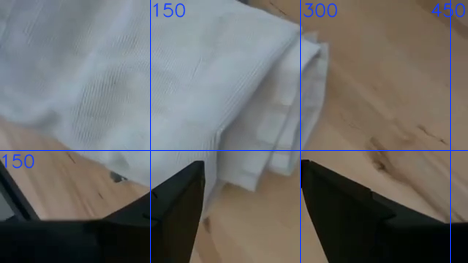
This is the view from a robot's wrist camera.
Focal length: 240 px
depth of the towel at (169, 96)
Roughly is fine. 17 cm.
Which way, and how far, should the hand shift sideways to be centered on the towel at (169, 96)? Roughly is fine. 6 cm left.
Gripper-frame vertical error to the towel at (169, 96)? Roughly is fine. 2 cm up.
